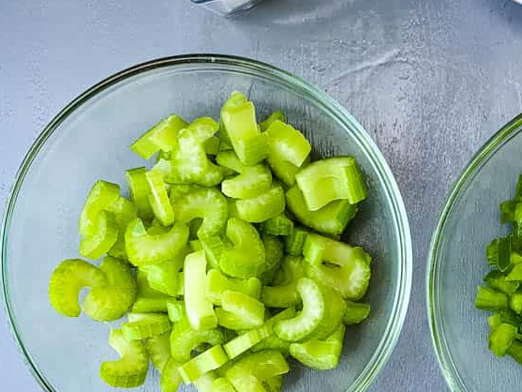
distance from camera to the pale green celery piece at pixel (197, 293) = 47 cm
